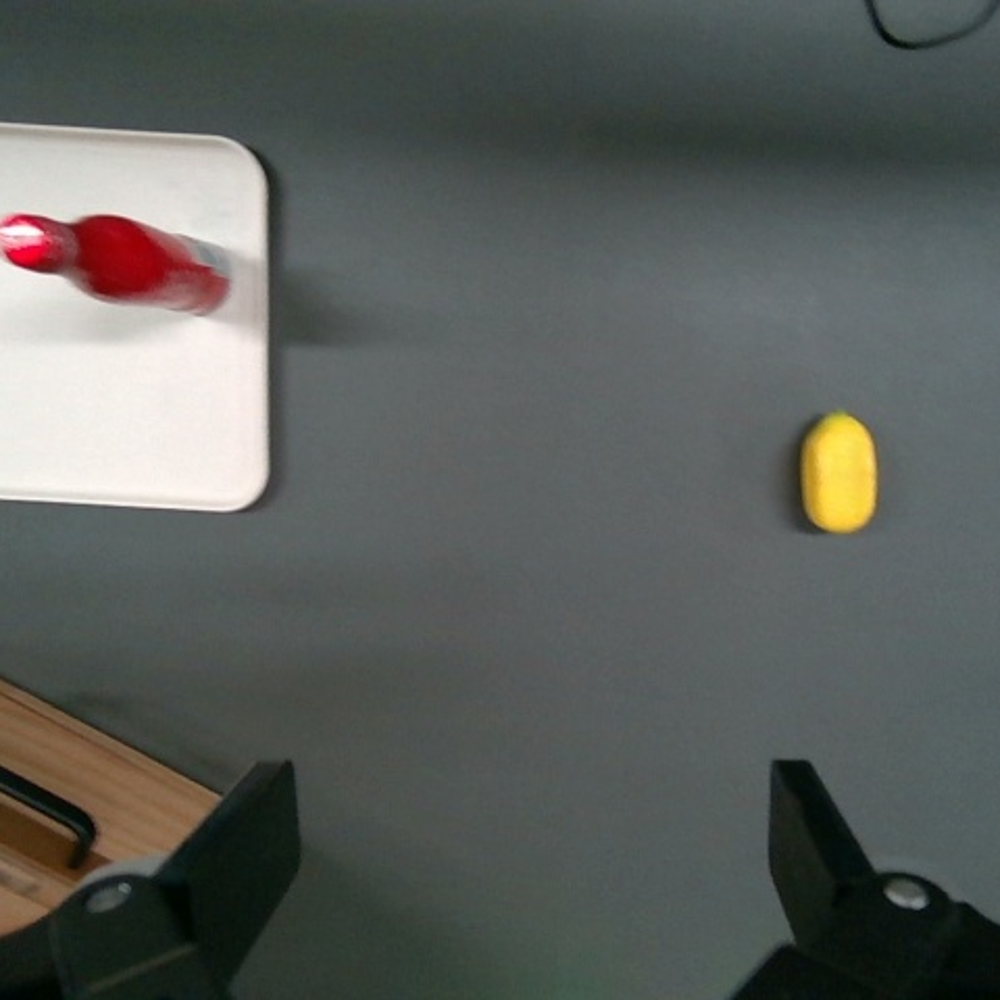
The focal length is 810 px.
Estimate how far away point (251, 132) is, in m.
0.560
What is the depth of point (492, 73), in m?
0.556
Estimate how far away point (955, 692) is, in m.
0.641
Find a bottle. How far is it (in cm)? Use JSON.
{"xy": [117, 259], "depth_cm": 45.3}
